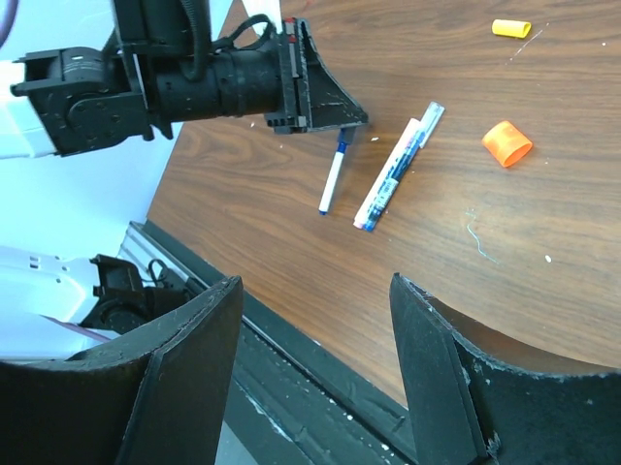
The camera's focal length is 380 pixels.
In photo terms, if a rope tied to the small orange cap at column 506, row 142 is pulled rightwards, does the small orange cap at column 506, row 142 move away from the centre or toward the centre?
Away from the centre
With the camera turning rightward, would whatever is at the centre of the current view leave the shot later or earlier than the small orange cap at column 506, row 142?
Earlier
